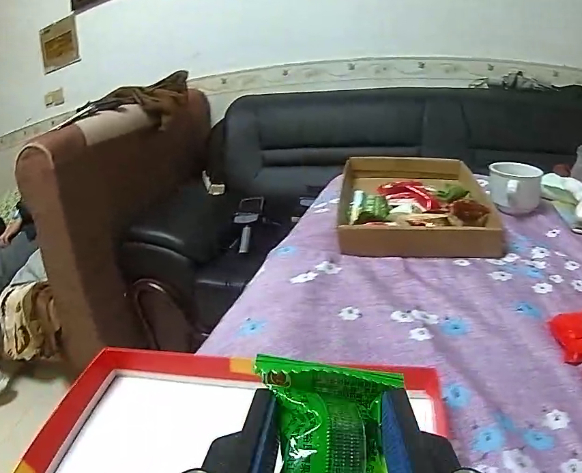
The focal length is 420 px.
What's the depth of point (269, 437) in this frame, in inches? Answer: roughly 3.7 in
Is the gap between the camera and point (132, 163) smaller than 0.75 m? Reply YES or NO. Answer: NO
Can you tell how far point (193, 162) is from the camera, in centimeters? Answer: roughly 170.4 cm
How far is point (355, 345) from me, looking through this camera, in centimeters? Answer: roughly 34.0 cm
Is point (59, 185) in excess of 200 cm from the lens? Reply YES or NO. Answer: NO
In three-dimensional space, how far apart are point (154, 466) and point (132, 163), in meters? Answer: roughly 1.278 m
